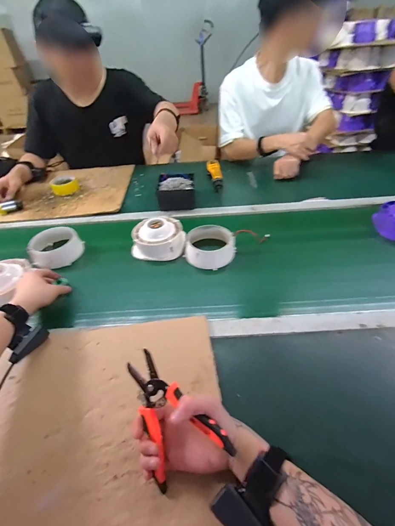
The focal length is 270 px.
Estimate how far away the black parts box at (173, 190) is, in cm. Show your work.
Edge pixels: (156, 192), (194, 192)
Real size ≈ 13.0 cm
Apparent size = 194 - 156 = 38 px
Distance = focal length × real size / apparent size = 270 × 13.0 / 38 = 92.4 cm
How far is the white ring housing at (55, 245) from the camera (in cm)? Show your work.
Edge pixels: (26, 247), (85, 247)
Real size ≈ 15.8 cm
Apparent size = 85 - 26 = 59 px
Distance = focal length × real size / apparent size = 270 × 15.8 / 59 = 72.3 cm
